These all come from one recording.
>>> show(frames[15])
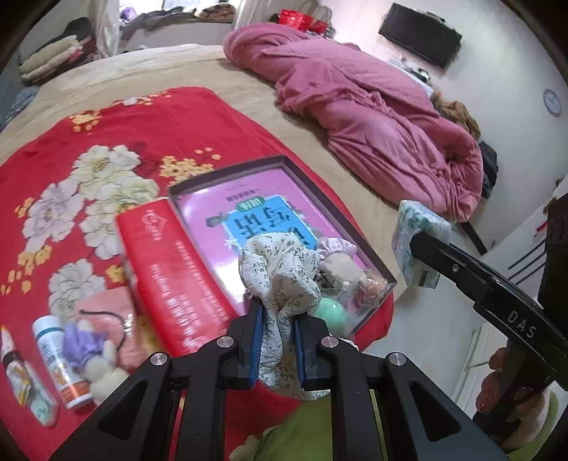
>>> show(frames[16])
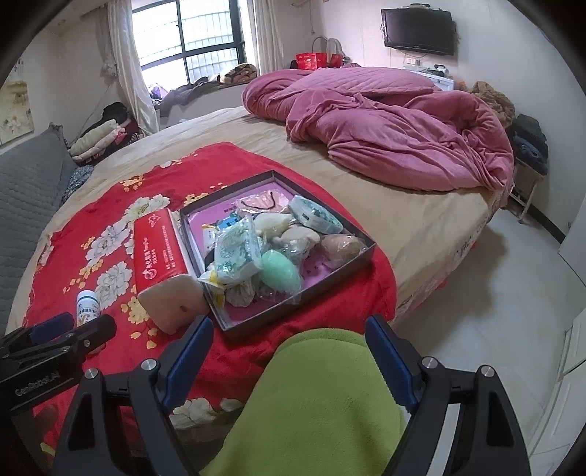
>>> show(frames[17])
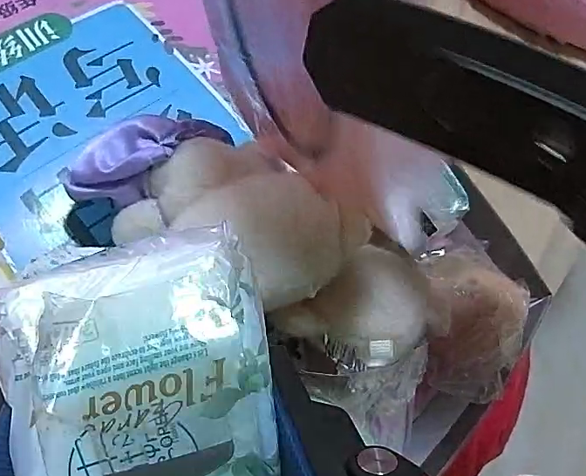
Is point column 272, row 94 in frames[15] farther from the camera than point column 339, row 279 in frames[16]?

yes

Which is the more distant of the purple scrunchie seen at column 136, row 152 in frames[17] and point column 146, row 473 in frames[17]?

purple scrunchie seen at column 136, row 152 in frames[17]

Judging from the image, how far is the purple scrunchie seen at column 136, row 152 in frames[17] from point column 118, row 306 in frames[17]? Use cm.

8

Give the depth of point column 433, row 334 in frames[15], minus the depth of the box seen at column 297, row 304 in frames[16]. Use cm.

63

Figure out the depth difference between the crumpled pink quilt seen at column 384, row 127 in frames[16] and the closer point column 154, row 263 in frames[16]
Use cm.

20

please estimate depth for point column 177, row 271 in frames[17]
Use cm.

10

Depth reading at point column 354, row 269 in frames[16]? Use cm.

29

